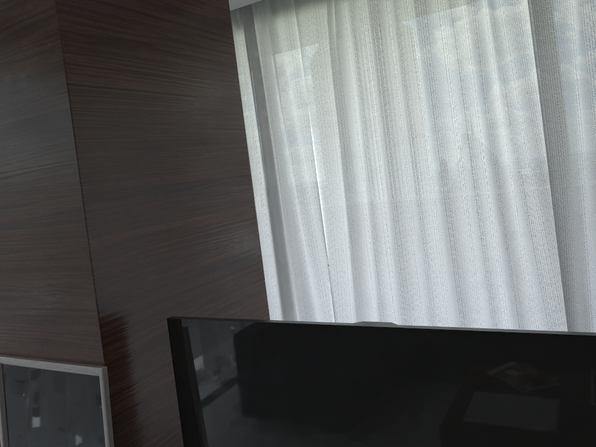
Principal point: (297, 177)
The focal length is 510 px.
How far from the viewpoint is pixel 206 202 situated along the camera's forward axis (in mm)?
1795

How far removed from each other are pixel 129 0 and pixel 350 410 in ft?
4.32

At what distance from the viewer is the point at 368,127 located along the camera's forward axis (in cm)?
256

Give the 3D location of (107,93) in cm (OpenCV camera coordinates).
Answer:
(-54, -24, 147)

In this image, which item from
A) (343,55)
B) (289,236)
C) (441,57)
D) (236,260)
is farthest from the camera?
(289,236)

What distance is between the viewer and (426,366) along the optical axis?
1.09 m

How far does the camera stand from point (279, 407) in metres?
1.28

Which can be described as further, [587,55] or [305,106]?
[305,106]

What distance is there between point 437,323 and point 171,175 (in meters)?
1.51

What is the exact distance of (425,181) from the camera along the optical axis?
8.05ft

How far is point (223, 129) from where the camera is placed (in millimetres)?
1925

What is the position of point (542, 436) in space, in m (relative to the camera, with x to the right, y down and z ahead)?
(0.47, 0.50, 0.99)

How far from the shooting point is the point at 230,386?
136 cm

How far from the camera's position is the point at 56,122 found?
139cm

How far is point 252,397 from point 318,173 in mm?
1517

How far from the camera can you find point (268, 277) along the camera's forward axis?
9.58ft

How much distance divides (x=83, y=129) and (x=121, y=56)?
0.91ft

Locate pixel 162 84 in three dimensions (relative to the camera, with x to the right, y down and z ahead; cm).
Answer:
(-44, -30, 167)

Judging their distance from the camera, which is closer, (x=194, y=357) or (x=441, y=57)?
(x=194, y=357)

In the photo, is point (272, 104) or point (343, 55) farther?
point (272, 104)

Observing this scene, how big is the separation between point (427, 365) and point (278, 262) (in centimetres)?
180

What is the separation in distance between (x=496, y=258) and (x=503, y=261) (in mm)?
37

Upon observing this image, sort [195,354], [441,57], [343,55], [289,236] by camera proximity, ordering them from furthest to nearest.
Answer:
[289,236], [343,55], [441,57], [195,354]
